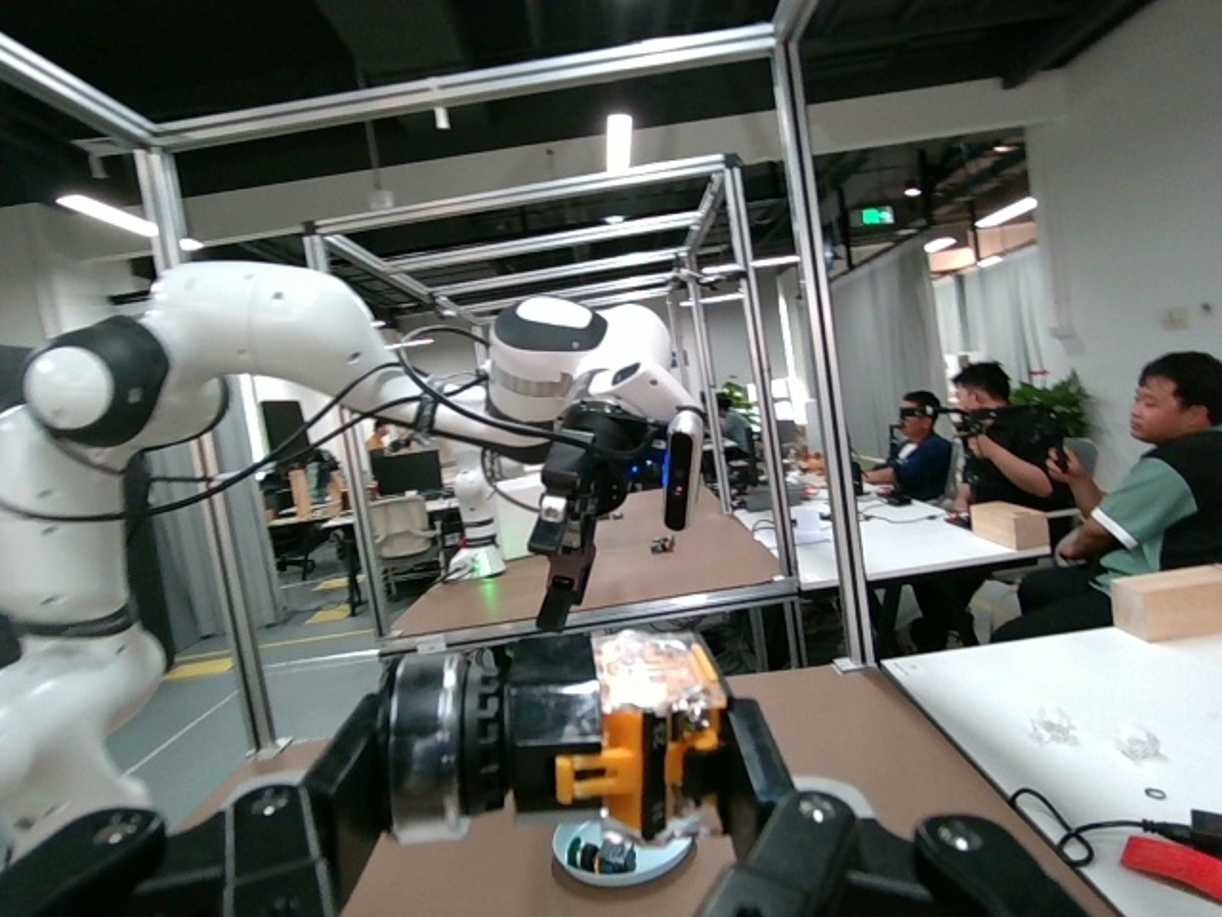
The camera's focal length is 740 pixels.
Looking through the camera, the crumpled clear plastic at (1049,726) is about 107.8 cm away.
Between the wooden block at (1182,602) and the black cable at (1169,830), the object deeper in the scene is the wooden block.
